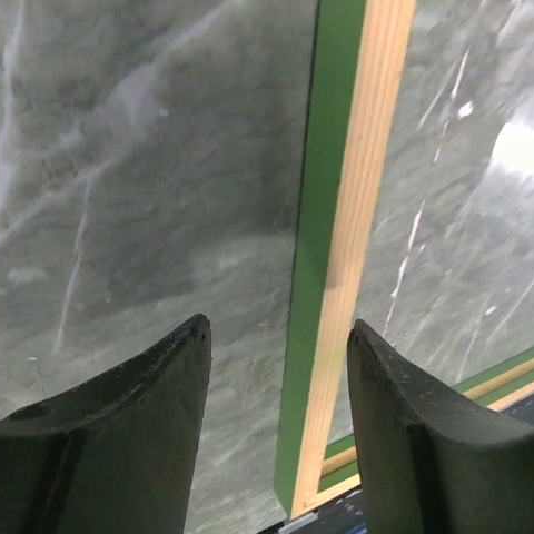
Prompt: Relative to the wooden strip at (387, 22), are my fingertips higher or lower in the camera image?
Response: Lower.

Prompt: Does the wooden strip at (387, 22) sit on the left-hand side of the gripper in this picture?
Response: No.

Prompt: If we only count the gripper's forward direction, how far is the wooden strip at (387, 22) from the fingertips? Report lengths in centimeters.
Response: 4.3 centimeters.

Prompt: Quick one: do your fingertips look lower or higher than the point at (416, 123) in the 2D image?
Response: Lower.

